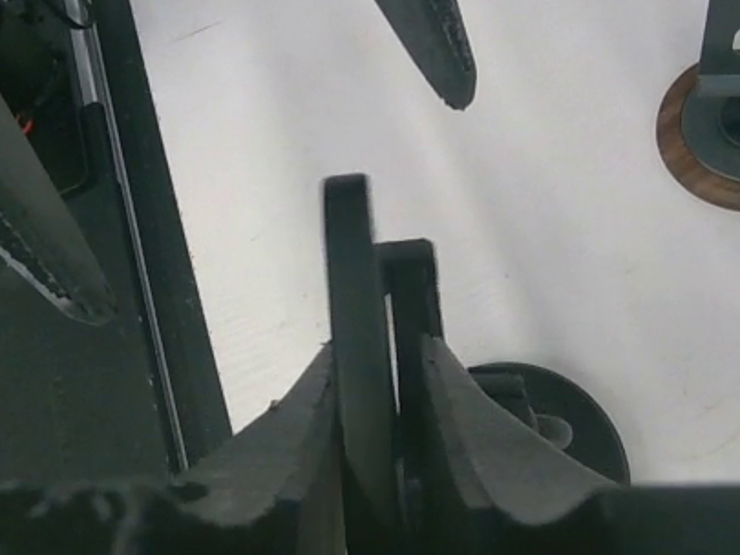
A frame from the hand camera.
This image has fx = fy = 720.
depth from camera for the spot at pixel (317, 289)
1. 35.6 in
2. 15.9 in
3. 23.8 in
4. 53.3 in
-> 2
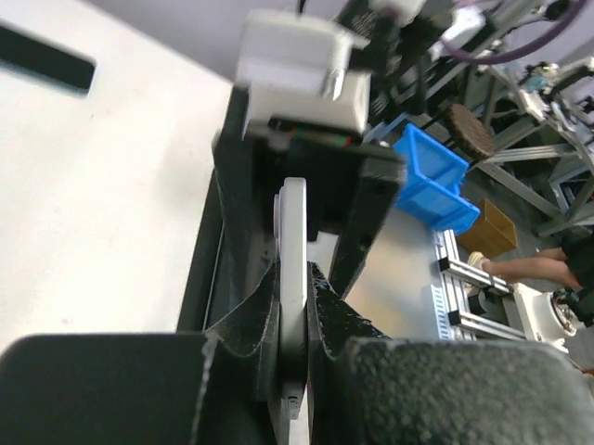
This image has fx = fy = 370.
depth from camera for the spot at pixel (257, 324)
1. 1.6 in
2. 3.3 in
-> 2
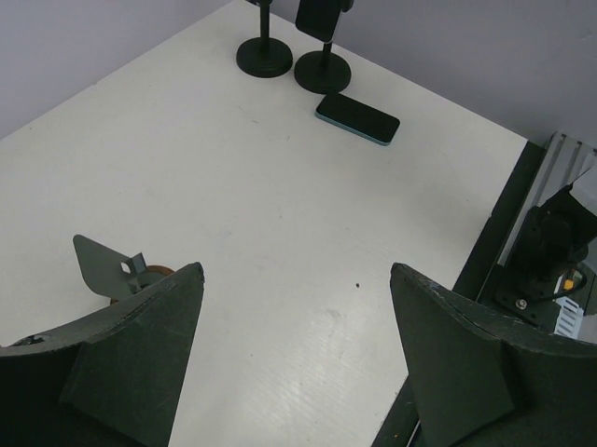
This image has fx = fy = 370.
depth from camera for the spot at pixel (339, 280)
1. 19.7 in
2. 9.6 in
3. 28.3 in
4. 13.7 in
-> 1
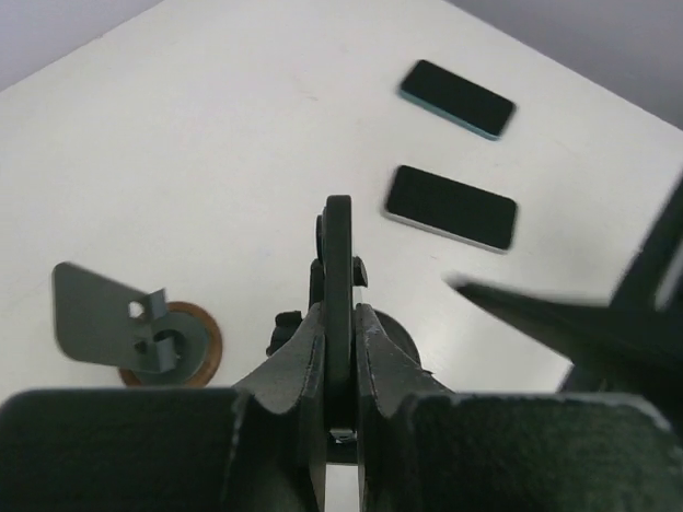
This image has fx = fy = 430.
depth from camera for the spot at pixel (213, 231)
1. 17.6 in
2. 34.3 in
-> 1
